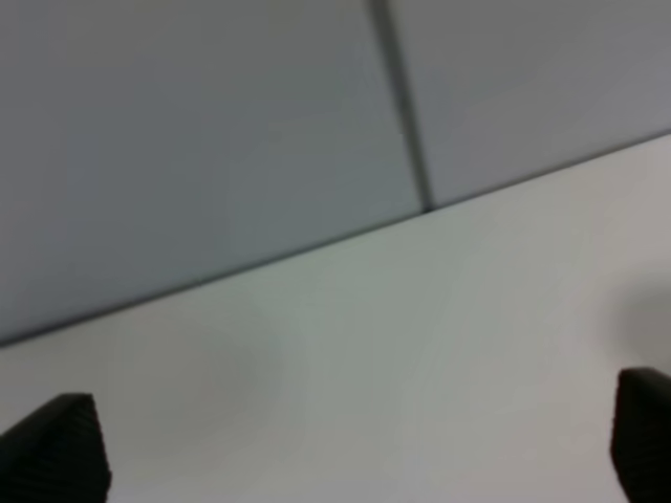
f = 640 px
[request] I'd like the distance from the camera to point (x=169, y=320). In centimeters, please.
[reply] 38.7 centimeters
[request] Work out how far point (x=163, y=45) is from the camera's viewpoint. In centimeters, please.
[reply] 28.2 centimeters
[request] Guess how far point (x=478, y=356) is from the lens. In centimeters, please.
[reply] 33.7 centimeters
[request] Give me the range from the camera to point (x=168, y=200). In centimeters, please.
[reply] 35.6 centimeters
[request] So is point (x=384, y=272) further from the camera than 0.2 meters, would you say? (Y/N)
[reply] Y
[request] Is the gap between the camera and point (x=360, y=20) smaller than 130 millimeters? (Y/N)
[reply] N
